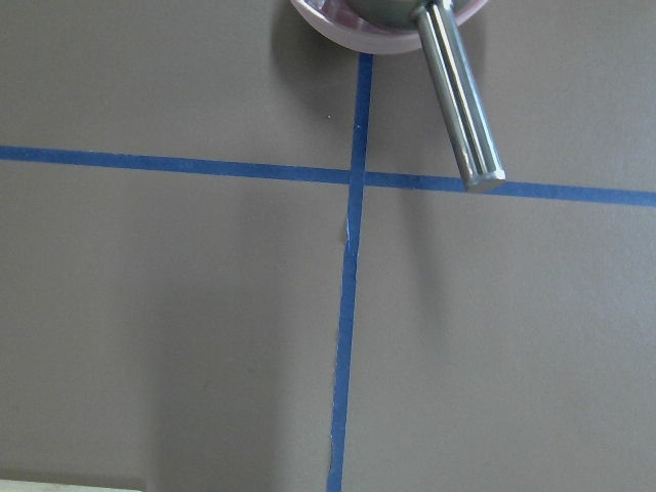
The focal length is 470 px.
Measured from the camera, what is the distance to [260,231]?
13.17 inches

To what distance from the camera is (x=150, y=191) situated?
0.34 meters

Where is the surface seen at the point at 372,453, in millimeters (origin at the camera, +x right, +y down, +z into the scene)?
(30, 145, 328)

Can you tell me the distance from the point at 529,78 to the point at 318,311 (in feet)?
0.73

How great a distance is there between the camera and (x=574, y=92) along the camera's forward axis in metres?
0.34

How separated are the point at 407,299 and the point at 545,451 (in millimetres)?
142

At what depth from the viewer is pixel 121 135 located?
0.34 m

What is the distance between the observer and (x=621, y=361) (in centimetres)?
33.1

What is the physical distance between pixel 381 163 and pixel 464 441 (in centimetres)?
20.2

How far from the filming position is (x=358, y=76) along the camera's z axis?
0.34 meters

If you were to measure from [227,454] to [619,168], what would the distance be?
34.1 cm

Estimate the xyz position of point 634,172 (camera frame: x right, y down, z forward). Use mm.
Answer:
(217, -51, 336)

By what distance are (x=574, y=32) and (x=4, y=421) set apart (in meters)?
0.49

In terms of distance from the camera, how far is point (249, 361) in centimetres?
33.1

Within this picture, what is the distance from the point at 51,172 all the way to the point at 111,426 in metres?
0.18

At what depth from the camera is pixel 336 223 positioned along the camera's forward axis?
1.098ft

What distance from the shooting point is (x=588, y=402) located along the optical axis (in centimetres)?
32.9

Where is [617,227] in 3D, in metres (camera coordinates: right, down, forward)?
(0.204, -0.012, 0.334)
